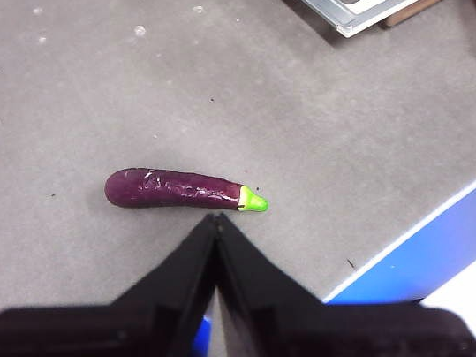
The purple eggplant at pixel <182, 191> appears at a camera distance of 39.8 cm.
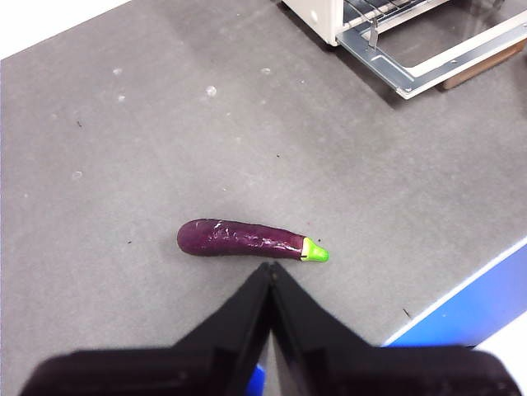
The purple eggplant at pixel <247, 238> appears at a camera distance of 39.9 cm.
